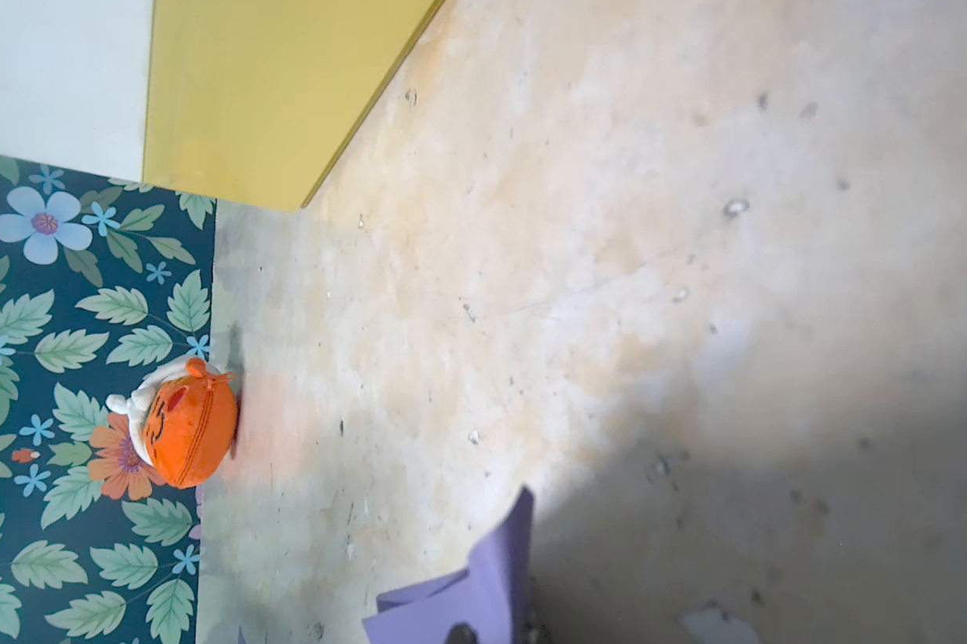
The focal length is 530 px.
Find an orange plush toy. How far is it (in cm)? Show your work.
Location: (183, 407)
Edge pixels: (157, 369), (218, 465)
Span in the image = sqrt((218 - 157)**2 + (465 - 369)**2) = 114 px
Physical span ~ 9.3 cm
Depth = focal length * physical span / span in the image = 530 * 9.3 / 114 = 43.2 cm
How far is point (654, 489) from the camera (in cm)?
9.2
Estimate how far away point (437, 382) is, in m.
0.158
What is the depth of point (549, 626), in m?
0.111
